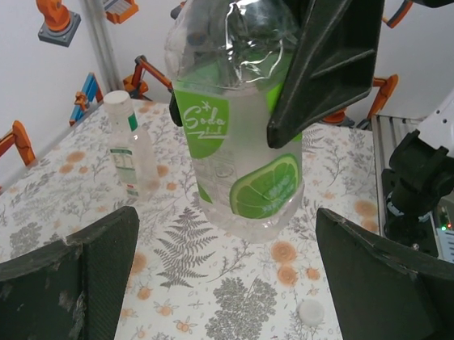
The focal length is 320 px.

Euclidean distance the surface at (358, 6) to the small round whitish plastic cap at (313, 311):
15.4 inches.
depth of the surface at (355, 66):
6.8 inches.
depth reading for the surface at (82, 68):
32.8 inches.
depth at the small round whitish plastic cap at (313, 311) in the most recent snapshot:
17.0 inches.
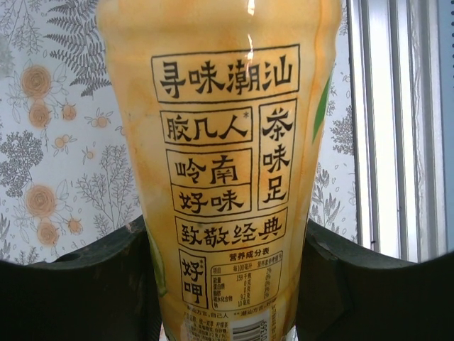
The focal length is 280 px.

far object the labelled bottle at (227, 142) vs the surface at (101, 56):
The surface at (101, 56).
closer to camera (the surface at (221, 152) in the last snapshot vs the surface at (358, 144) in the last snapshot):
The surface at (221, 152) in the last snapshot.
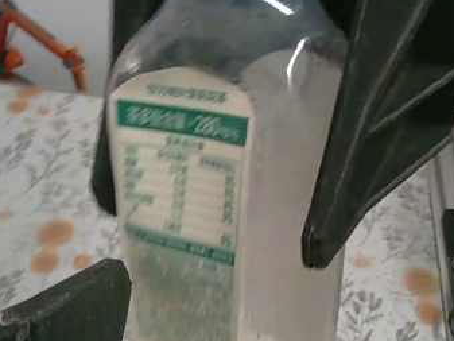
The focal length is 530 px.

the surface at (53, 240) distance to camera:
23.3 inches.
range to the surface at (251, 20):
4.9 inches.
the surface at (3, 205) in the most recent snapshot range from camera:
24.9 inches.
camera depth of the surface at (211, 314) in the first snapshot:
17.0 inches.
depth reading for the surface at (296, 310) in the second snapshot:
4.1 inches.
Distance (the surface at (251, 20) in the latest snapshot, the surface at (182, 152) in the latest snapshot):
1.4 inches.
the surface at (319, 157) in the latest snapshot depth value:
5.1 inches.
